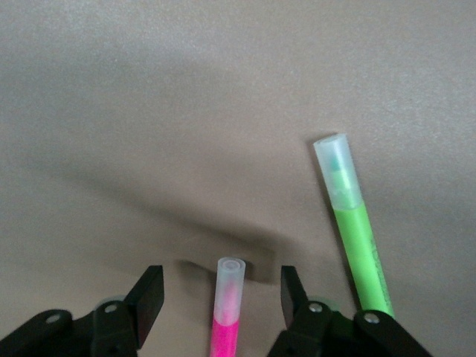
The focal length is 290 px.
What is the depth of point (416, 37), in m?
0.13
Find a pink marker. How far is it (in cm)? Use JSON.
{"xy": [227, 312], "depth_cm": 16.5}
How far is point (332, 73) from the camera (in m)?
0.14
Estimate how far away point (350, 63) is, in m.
0.13
